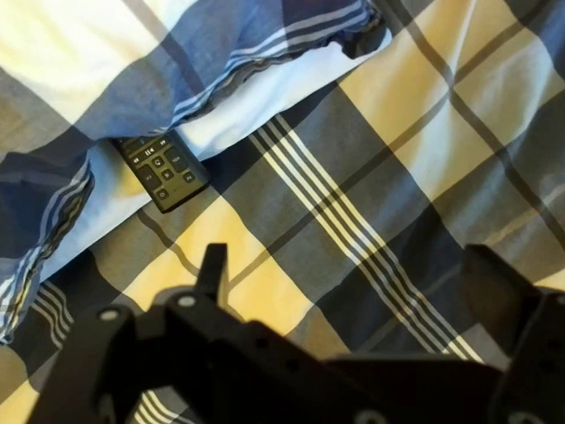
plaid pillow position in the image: (45, 106)
